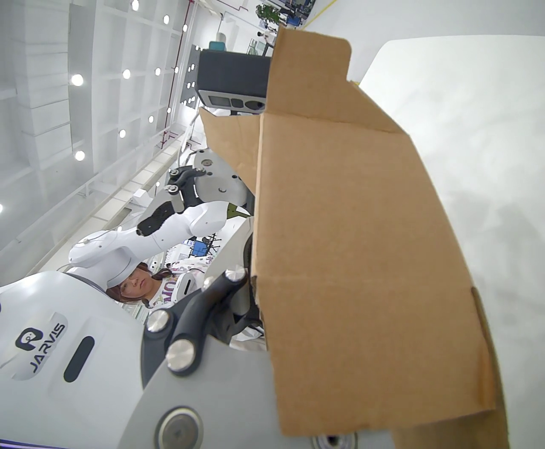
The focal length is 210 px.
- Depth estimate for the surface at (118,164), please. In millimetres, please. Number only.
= 5346
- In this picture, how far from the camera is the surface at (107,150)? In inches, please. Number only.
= 193.5
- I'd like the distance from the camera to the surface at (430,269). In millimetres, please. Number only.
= 66
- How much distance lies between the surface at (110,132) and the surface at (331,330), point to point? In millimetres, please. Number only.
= 6399
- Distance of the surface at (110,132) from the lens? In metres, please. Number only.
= 4.788
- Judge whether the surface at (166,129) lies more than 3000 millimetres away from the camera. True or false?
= true
